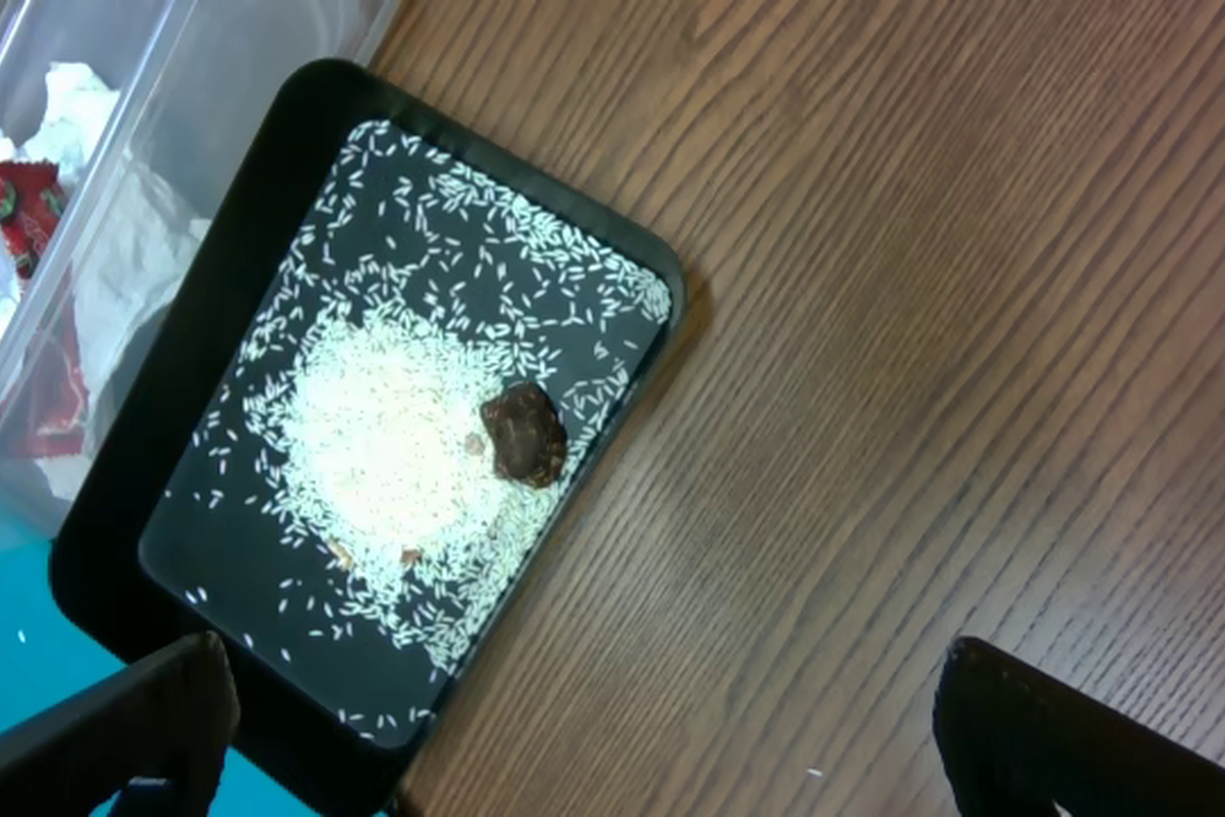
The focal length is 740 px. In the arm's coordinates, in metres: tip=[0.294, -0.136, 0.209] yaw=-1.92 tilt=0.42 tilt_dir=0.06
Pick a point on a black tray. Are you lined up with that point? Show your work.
Black tray: pixel (157, 543)
Where the gripper would land: (674, 466)
Error right in the image ≈ -0.251 m
Error up in the image ≈ -0.045 m
Image right, in the arm's axes = (cos(yaw), sin(yaw)) = (cos(-1.92), sin(-1.92)) = (-0.342, -0.940)
Image up, in the arm's axes = (-sin(yaw), cos(yaw)) = (0.940, -0.342)
Move = error right * image right + error up * image up = -0.251 * (-0.342, -0.940) + (-0.045) * (0.940, -0.342) = (0.044, 0.251) m
New position = tip + move = (0.294, -0.136) + (0.044, 0.251) = (0.338, 0.115) m
Distance to move = sqrt(0.044^2 + 0.251^2) = 0.255 m
Lined up (within 0.02 m)? 0.255 >= 0.02, so no
